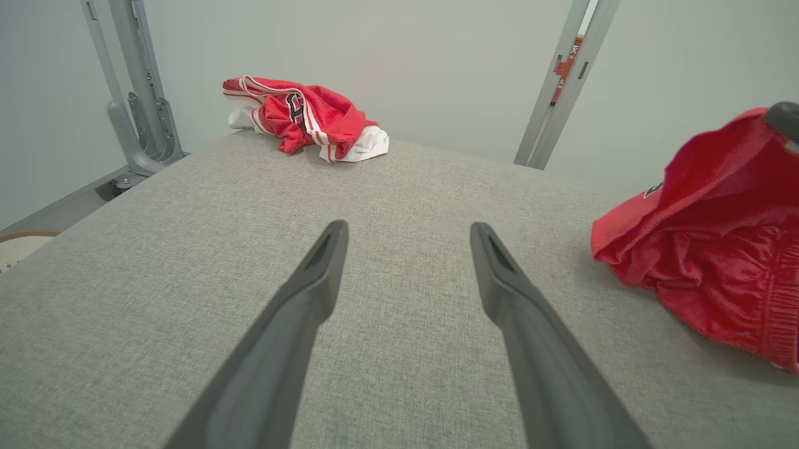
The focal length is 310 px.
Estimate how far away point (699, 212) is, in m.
0.214
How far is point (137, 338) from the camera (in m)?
0.180
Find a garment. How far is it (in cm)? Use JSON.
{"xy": [292, 111], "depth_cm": 38.3}
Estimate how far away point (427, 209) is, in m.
0.313
